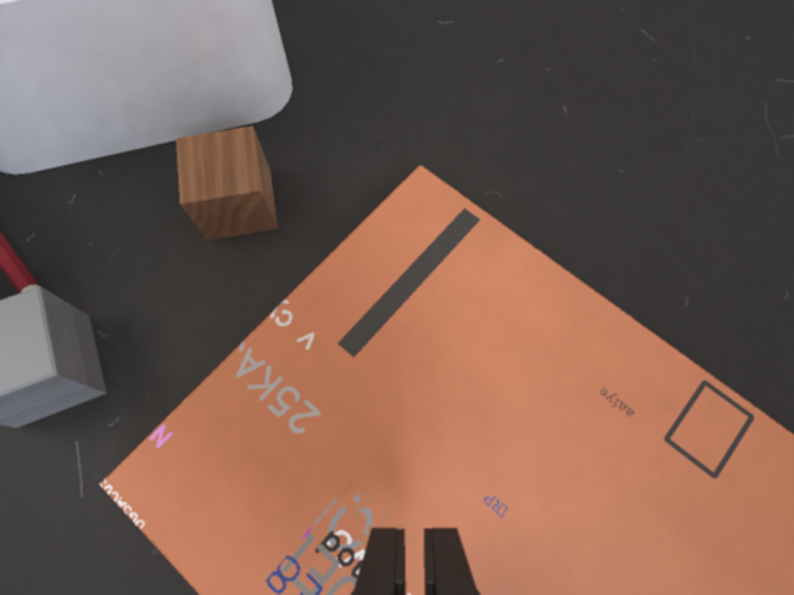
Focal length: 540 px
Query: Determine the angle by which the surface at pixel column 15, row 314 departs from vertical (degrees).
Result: 90°
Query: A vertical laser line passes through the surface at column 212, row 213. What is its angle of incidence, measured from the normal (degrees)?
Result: 90°
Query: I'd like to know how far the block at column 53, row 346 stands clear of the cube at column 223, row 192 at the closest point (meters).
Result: 0.057 metres
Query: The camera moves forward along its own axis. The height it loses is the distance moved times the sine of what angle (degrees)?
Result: 69°
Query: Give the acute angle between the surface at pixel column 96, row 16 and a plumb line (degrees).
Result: 0°
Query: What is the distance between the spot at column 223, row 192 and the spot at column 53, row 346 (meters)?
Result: 0.082 metres
